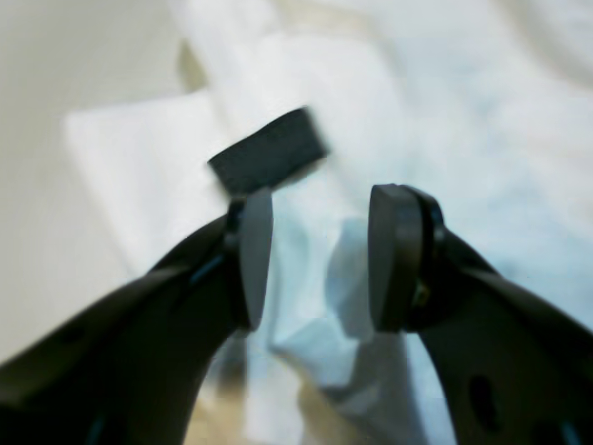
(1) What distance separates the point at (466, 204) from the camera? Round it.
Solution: I'd say 0.15 metres.
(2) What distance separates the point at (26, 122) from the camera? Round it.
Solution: I'd say 0.15 metres.
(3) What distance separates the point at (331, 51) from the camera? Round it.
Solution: I'd say 0.16 metres.
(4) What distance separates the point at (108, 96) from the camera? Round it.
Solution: I'd say 0.15 metres.
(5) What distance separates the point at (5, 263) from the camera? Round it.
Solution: I'd say 0.14 metres.
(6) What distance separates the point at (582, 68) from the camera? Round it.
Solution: I'd say 0.16 metres.
